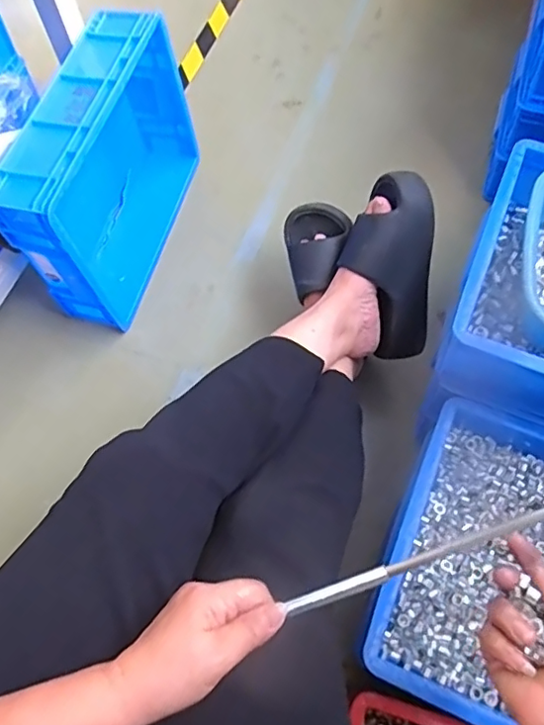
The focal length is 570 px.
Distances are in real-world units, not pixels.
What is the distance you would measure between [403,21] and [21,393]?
1282 mm

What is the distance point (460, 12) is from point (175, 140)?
0.850 metres

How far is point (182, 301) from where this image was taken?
39.89 inches

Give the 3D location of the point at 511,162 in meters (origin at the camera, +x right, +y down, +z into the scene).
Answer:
(0.289, -0.241, 0.675)

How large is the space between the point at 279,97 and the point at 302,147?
181mm

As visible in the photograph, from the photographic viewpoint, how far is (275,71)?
48.44 inches

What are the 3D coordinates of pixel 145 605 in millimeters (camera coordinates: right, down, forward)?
(-100, 194, 459)

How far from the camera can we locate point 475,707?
1.790 ft

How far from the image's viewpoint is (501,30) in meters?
1.356

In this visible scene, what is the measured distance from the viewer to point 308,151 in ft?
3.592

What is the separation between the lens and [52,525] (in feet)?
1.638

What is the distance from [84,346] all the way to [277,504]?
577 millimetres

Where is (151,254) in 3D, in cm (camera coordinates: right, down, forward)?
(-21.4, -19.3, 101.3)

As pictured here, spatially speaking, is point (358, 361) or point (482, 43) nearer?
point (358, 361)

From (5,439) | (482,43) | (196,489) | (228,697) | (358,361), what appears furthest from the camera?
(482,43)

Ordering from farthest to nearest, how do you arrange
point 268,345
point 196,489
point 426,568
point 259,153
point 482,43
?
point 482,43 → point 259,153 → point 268,345 → point 426,568 → point 196,489

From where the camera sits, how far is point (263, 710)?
0.451 m

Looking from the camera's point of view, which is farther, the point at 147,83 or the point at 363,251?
the point at 147,83

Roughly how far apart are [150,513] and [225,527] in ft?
0.215

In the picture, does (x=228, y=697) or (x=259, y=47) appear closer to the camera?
(x=228, y=697)

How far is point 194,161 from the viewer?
42.89 inches

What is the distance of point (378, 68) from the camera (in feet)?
3.909

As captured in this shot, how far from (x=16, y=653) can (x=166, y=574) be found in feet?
0.393
